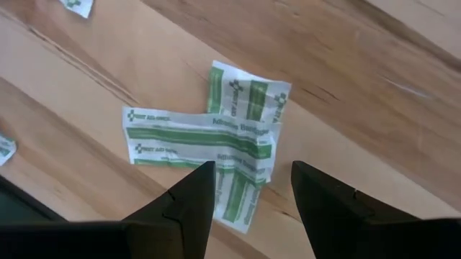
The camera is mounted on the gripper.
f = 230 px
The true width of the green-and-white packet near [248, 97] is 0.021 m.
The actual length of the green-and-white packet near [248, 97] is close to 0.035 m.
